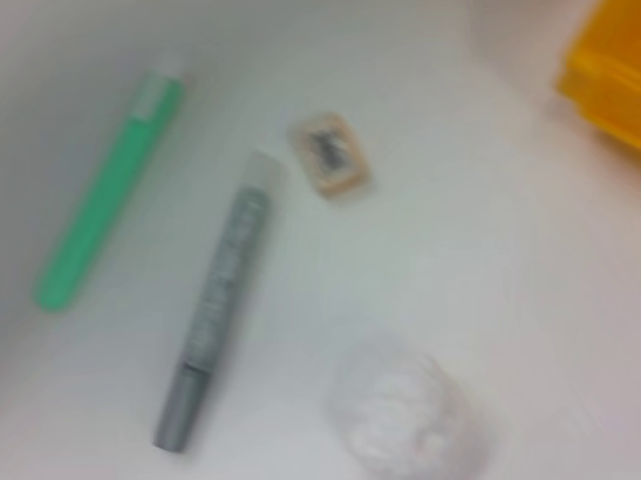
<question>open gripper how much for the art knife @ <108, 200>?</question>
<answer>It's about 1.7 cm across.</answer>
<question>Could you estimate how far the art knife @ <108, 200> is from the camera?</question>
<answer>The camera is 31.3 cm from the art knife @ <108, 200>.</answer>
